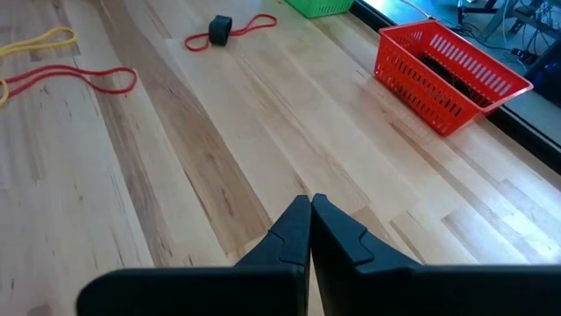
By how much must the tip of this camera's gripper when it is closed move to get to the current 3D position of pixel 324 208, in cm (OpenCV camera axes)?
(0.1, -0.3, -2.1)

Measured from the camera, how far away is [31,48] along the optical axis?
0.295 m

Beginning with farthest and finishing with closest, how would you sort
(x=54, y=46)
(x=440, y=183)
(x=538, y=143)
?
(x=538, y=143) > (x=54, y=46) > (x=440, y=183)

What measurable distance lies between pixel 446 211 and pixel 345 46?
0.873ft

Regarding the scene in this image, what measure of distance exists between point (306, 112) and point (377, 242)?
25.3 cm

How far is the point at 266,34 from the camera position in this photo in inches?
15.56

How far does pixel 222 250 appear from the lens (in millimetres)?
203

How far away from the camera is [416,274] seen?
0.036 meters

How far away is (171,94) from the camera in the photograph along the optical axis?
0.291m

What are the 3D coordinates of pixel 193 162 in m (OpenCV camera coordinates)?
(-0.080, 0.004, 0.244)

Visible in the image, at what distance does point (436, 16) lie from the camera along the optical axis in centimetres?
269.4

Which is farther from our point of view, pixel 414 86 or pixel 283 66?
pixel 283 66

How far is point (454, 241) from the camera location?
24.2cm

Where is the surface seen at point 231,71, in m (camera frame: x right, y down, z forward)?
(-0.063, -0.100, 0.332)

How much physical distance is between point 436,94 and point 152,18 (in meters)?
0.362

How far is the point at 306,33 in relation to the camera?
41.6 cm

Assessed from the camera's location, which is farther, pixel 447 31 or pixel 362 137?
pixel 447 31

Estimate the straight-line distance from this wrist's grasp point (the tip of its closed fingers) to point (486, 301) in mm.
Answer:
76

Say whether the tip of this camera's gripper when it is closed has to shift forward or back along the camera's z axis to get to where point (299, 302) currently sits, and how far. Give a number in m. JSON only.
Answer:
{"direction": "back", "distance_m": 0.073}

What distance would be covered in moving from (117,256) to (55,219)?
5.3cm

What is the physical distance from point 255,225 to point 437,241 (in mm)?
154

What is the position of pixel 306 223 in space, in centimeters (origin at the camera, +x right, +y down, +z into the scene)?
(0.6, 1.8, 7.8)

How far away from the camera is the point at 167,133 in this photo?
0.849 feet

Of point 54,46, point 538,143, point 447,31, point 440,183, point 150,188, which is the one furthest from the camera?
point 447,31

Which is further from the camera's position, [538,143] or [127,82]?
[538,143]

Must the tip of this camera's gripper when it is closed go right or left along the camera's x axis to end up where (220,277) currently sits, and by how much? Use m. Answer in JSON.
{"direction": "left", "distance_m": 0.018}

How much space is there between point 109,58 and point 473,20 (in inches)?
135.42
